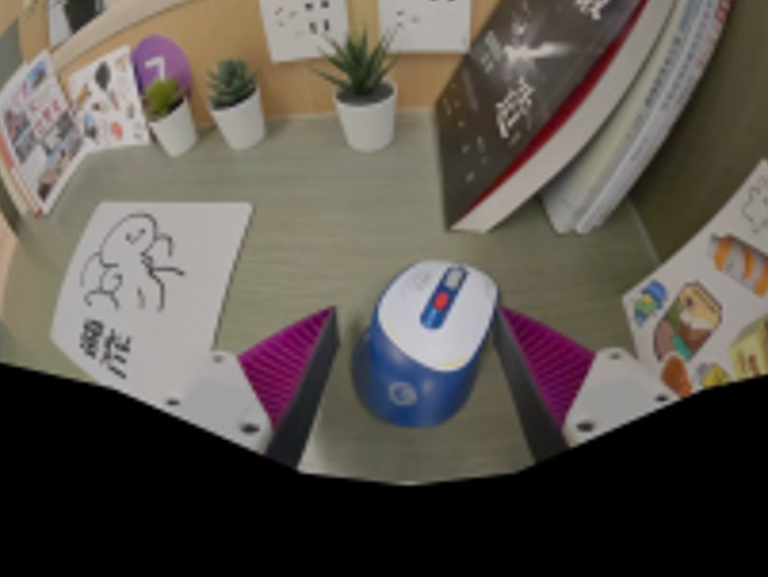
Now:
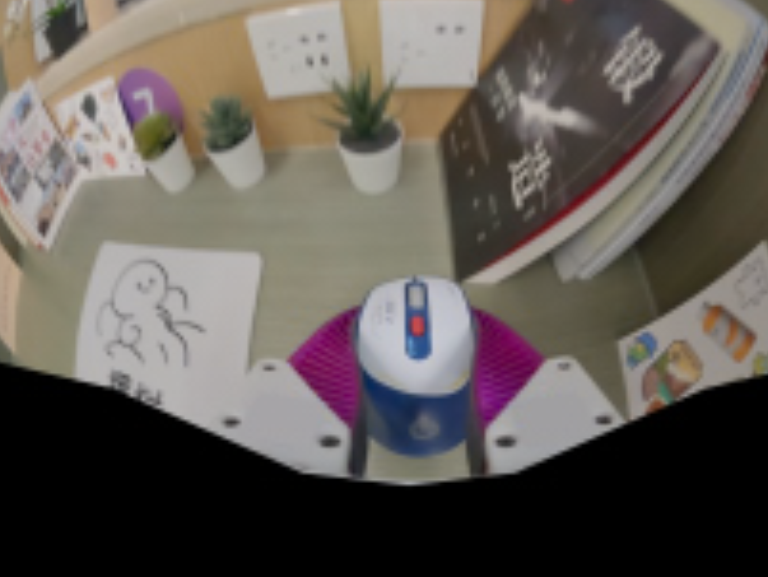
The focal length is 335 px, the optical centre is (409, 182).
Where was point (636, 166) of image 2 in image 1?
[614, 79]
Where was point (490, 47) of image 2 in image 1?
[481, 16]
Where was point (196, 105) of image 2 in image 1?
[205, 67]
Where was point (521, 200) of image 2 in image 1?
[506, 130]
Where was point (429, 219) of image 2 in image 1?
[421, 174]
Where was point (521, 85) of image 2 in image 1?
[507, 39]
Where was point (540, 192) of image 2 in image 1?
[524, 117]
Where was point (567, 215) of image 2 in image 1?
[552, 134]
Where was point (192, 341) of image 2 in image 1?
[171, 285]
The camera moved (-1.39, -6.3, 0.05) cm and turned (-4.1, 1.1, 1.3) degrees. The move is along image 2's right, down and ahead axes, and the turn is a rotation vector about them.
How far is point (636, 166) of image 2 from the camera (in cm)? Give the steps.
In image 1: (614, 79)
Lens distortion: too large to triangulate
Estimated depth ~ 15.4 cm
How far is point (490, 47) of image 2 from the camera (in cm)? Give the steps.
In image 1: (481, 16)
Lens distortion: too large to triangulate
Estimated depth ~ 28.8 cm
